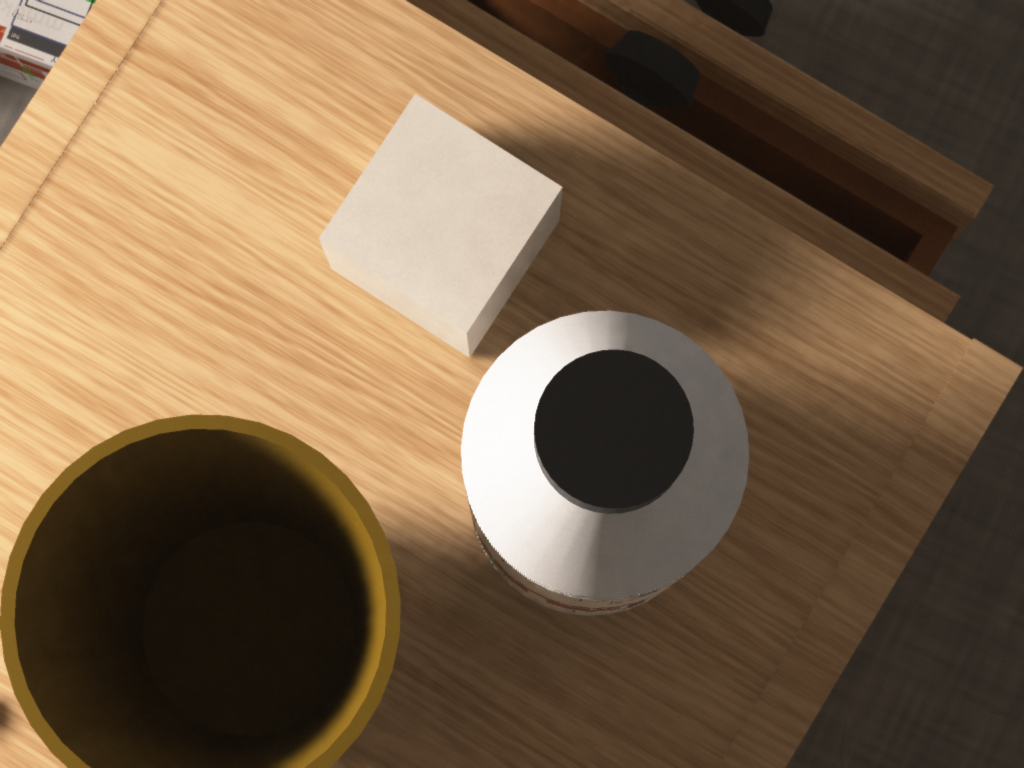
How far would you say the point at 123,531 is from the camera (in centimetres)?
56.8

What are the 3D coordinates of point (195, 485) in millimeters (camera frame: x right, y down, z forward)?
(-71, 23, 568)

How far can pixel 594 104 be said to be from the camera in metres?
0.646

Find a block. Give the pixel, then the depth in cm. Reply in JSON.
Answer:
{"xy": [442, 225], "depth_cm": 58.4}

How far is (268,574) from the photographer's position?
2.004 feet

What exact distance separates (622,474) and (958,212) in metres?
0.335

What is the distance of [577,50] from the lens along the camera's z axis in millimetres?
824

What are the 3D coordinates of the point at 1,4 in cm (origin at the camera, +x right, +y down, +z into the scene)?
(-19.7, -14.6, 97.0)

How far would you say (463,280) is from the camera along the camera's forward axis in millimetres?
583

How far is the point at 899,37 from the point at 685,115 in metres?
0.242

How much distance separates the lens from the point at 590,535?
494 millimetres

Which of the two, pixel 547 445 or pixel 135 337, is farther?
pixel 135 337

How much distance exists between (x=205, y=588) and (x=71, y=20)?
0.416 meters

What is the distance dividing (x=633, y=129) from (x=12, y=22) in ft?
1.312

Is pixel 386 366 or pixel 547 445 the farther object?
pixel 386 366

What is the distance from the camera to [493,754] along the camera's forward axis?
0.609 metres

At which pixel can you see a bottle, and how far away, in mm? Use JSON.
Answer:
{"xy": [602, 461], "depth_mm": 470}

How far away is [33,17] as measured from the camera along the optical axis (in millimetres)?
969

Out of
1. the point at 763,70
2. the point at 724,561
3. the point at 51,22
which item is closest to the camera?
the point at 724,561
